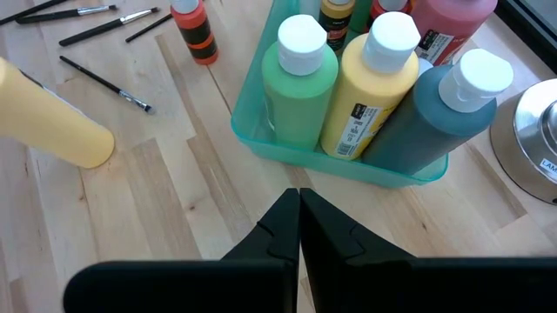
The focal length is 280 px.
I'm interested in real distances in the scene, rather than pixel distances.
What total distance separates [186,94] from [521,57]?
15.92 inches

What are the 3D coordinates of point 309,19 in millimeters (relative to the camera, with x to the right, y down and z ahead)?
(17, -75, 156)

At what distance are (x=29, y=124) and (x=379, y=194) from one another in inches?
12.22

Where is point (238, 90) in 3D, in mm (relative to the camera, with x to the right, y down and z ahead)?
(-46, -75, 332)

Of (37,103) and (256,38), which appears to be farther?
(256,38)

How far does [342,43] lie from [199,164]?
0.694 ft

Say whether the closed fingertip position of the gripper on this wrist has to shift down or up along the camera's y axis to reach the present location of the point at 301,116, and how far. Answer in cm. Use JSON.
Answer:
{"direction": "up", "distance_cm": 4.5}

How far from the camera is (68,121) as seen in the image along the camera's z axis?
0.804 ft

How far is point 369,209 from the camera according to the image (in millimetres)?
283

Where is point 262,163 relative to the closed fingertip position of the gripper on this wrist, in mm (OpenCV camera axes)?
(-27, -9, 193)

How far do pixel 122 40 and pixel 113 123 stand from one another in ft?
0.387

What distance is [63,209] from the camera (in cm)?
29.1

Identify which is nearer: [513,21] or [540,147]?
[540,147]

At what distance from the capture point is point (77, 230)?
283mm

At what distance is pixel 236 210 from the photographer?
286 millimetres

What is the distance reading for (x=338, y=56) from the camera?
1.104 feet

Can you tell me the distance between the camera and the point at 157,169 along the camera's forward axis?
0.303m

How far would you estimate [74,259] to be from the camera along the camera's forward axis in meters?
0.274

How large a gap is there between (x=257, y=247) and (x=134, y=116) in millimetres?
315

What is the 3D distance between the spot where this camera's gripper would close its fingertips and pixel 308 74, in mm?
90

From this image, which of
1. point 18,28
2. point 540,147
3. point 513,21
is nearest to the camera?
point 540,147

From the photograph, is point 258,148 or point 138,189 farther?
point 138,189

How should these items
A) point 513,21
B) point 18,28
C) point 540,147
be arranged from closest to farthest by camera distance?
point 540,147
point 513,21
point 18,28

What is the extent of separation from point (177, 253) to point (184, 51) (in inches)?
9.44

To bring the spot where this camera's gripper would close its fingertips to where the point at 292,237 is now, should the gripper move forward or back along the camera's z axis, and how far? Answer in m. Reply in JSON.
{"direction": "back", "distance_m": 0.042}

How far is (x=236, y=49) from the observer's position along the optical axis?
1.152 ft

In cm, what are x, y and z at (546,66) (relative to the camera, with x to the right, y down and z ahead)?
(31.7, -10.4, 33.1)
